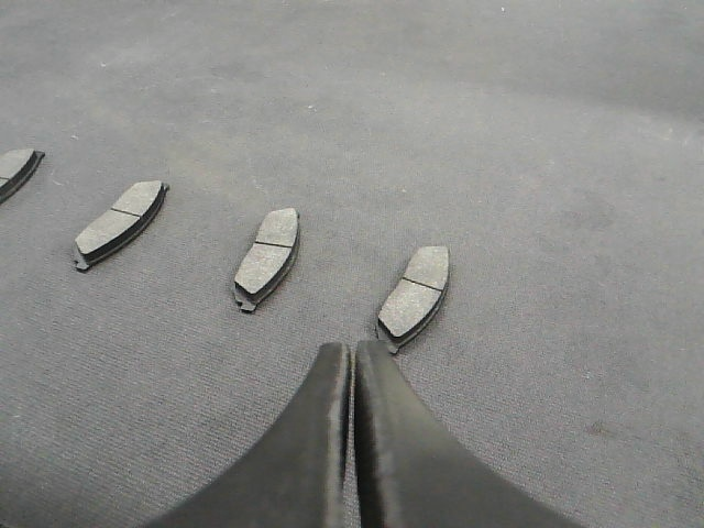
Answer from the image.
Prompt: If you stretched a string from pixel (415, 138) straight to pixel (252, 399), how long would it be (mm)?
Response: 338

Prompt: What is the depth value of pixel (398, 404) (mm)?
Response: 91

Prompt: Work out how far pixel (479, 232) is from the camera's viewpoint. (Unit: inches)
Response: 18.7

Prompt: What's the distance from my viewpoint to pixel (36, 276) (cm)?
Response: 42.7

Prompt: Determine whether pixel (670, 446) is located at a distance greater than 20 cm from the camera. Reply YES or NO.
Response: YES

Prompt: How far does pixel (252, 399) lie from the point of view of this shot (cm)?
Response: 35.5

